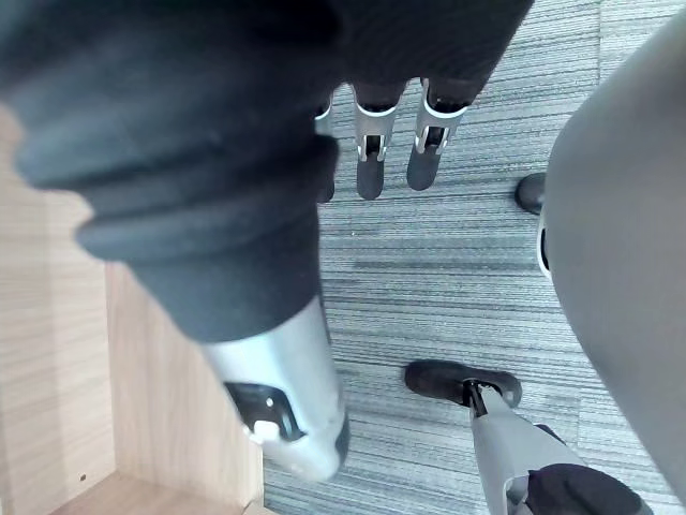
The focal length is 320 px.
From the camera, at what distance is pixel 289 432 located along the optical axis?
0.072 meters

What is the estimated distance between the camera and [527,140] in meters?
0.518

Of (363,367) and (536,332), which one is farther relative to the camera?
(363,367)

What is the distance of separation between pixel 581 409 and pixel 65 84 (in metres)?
0.691

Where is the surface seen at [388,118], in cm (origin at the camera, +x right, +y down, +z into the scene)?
(2.4, -6.6, 14.2)

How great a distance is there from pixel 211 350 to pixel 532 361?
2.003ft

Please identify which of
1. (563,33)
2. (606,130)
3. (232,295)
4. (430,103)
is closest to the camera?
(232,295)

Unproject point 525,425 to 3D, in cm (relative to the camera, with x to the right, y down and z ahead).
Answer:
(22.6, 18.1, 38.0)

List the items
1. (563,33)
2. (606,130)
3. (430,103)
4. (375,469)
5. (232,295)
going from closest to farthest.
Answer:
(232,295)
(430,103)
(606,130)
(563,33)
(375,469)

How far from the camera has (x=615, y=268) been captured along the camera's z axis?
14.4 cm

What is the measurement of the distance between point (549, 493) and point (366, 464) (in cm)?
46.3

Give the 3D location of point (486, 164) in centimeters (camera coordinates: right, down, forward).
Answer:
(25.4, -17.5, 53.9)

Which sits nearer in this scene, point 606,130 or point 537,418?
point 606,130

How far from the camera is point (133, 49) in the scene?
1.40 inches

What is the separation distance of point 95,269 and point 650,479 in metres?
1.078

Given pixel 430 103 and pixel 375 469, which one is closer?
pixel 430 103

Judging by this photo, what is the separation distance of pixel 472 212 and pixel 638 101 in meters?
0.434

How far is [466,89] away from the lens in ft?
0.380

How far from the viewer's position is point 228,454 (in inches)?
25.68

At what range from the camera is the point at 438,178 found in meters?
0.564

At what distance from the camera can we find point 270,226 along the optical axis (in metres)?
0.052

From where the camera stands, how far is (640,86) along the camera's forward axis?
0.432 feet

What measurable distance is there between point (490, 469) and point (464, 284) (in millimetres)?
308
